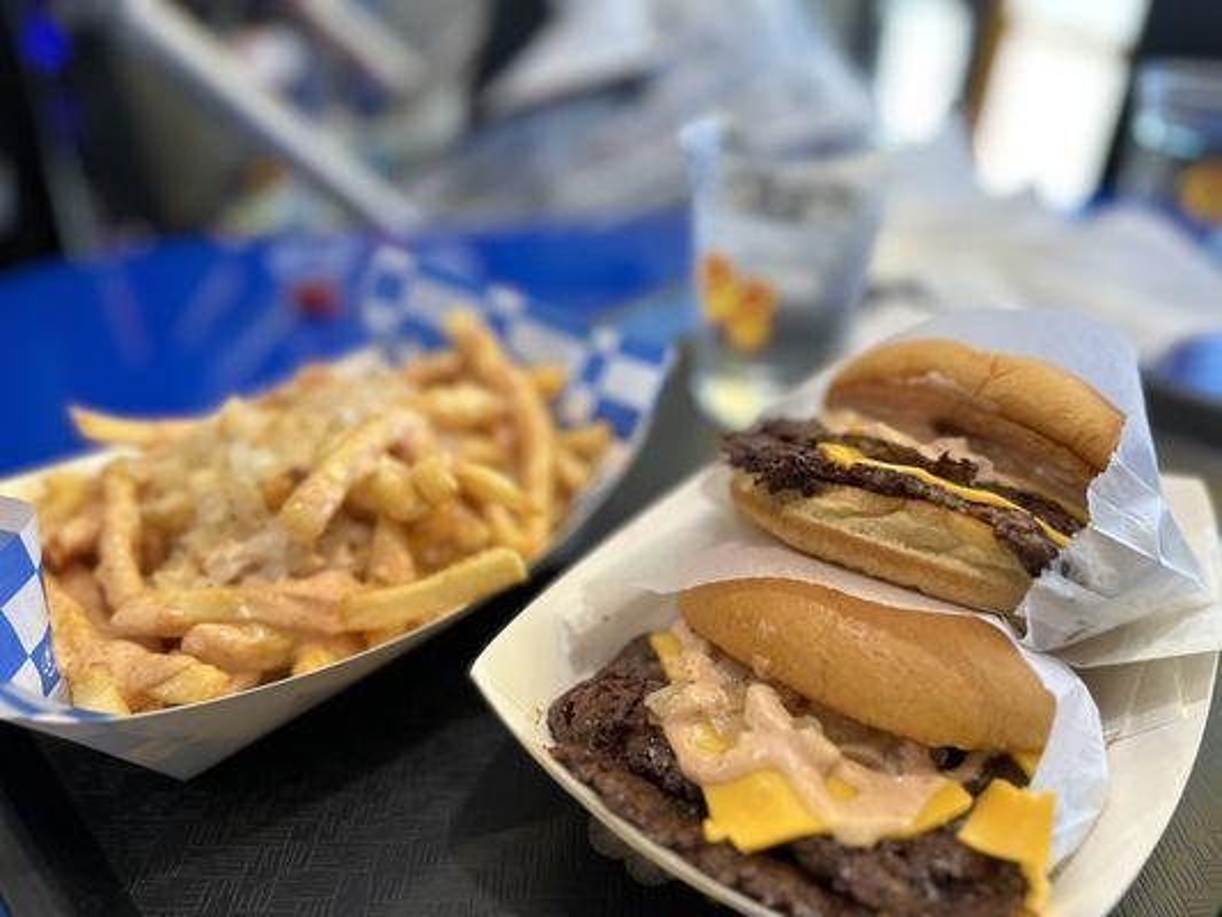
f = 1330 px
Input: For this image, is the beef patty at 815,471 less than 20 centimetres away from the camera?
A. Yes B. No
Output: B
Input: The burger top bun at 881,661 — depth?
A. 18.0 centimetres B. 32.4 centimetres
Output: B
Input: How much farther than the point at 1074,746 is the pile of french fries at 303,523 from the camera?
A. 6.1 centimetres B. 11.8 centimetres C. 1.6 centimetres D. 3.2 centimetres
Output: A
